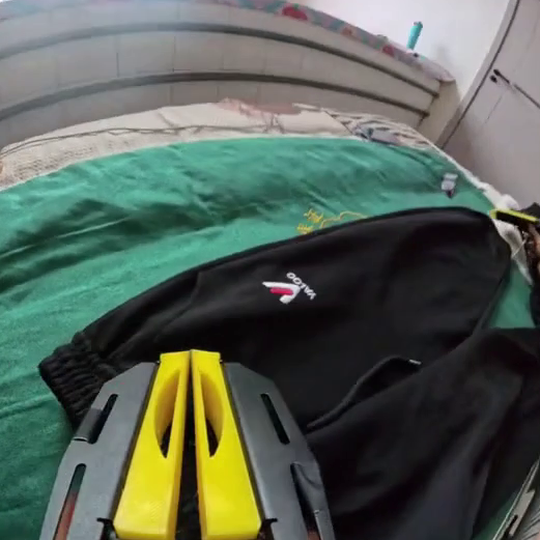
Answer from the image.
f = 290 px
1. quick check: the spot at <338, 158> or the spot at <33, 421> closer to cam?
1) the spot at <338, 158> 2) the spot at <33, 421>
2
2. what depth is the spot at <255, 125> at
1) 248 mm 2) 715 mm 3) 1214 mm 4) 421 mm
2
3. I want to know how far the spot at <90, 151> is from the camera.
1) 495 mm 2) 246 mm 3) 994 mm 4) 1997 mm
1
